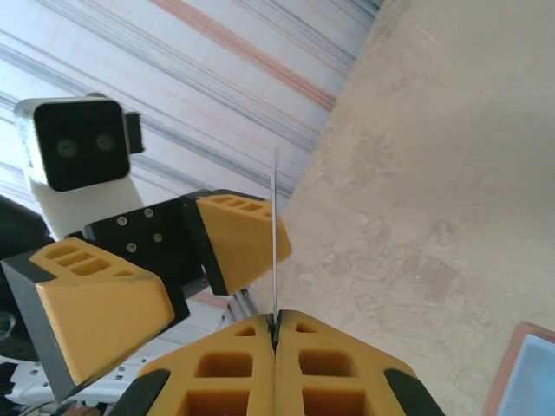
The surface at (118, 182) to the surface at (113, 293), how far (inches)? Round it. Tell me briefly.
4 inches or so.
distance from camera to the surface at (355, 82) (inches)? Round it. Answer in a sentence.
The surface at (355, 82) sits about 27 inches away.
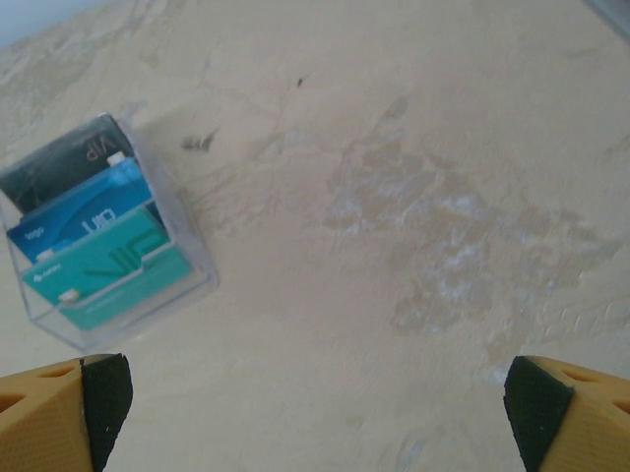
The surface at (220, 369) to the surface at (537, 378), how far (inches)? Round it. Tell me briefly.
8 inches or so.
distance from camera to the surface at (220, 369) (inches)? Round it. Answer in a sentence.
The surface at (220, 369) sits about 10 inches away.
